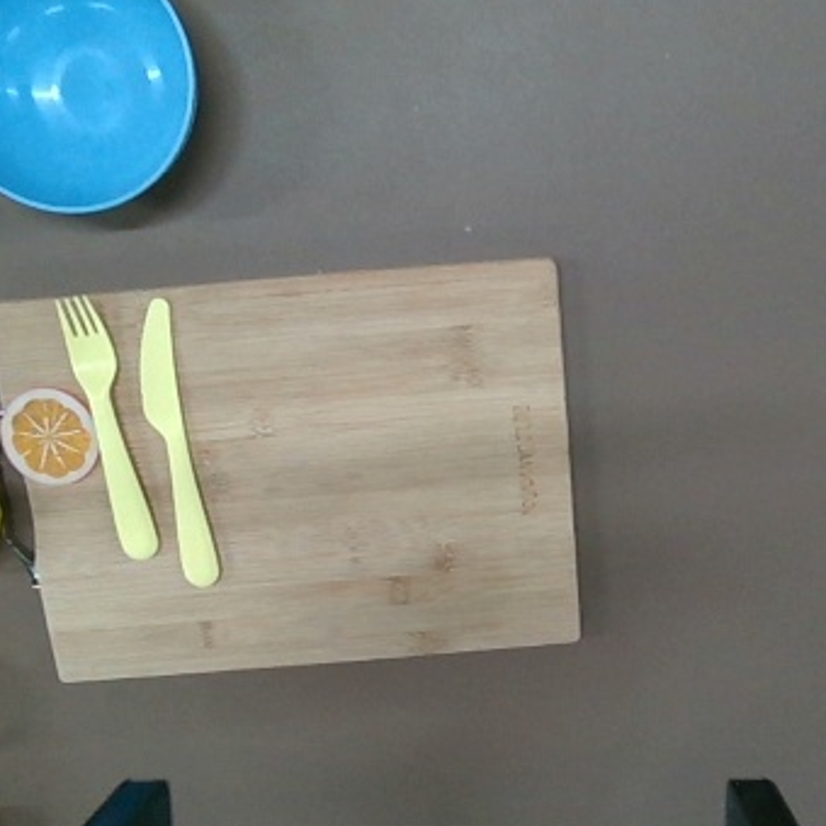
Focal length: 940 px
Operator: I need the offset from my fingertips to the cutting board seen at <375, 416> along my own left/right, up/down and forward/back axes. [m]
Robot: Should be 0.070 meters left, 0.045 meters up and 0.395 meters forward.
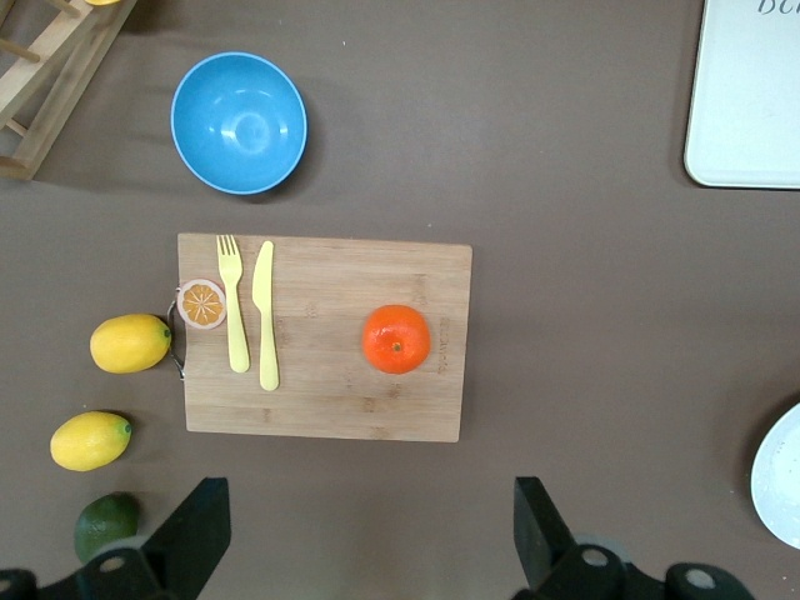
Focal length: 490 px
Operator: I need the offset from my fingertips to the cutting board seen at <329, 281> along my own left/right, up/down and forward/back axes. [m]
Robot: Should be 0.074 meters left, 0.055 meters up and 0.389 meters forward.
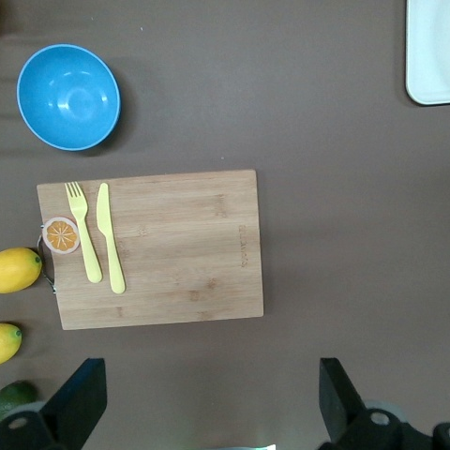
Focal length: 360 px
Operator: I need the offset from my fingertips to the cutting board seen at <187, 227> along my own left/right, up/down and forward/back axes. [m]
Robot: Should be 0.066 meters left, 0.030 meters up and 0.398 meters forward.
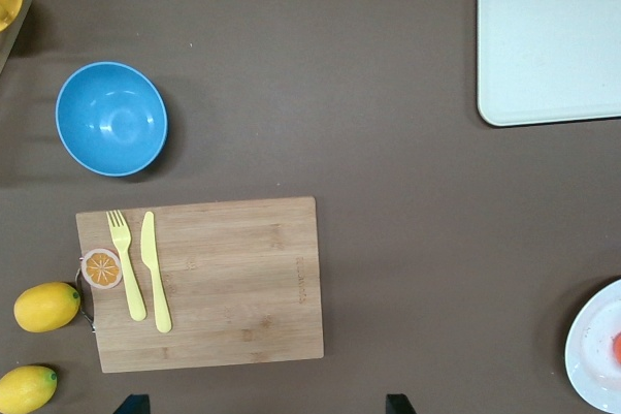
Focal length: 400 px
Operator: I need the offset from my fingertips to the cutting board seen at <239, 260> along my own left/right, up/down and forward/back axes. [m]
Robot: Should be 0.067 meters left, 0.015 meters up and 0.400 meters forward.
